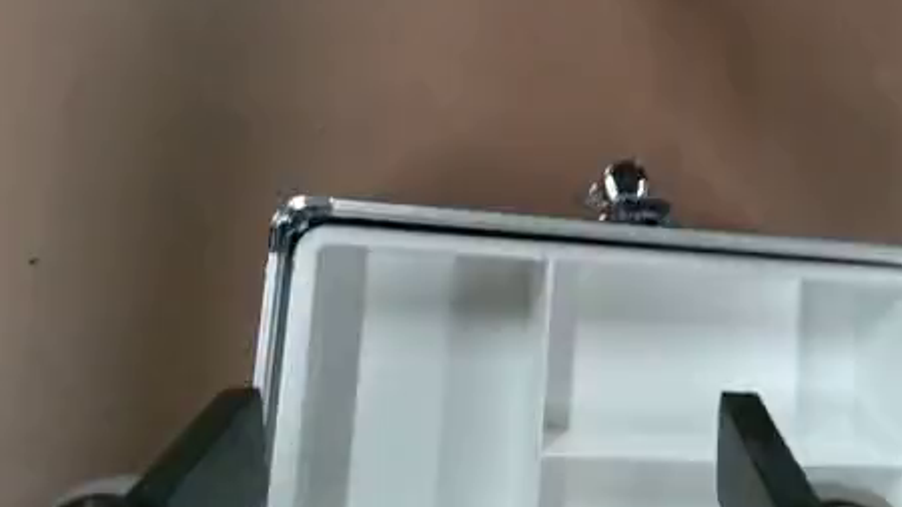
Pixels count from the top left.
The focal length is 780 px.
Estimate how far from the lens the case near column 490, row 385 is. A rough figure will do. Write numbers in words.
two hundred ninety-five millimetres
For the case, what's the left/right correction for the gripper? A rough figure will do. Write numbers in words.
left by twelve millimetres
